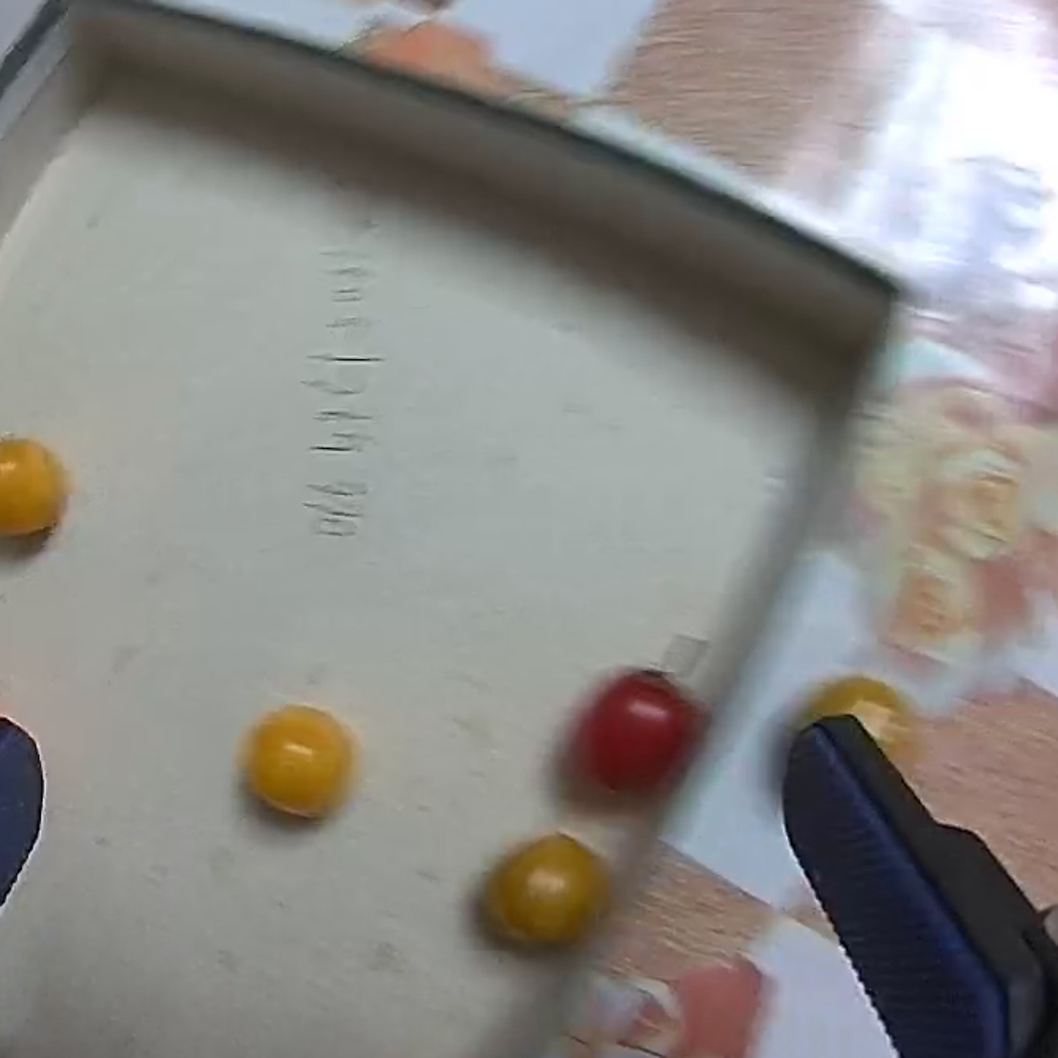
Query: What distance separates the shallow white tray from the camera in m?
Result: 0.203 m
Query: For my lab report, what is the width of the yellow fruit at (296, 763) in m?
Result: 0.021 m
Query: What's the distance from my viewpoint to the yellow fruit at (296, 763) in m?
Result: 0.178 m
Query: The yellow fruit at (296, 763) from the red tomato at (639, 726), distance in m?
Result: 0.064 m
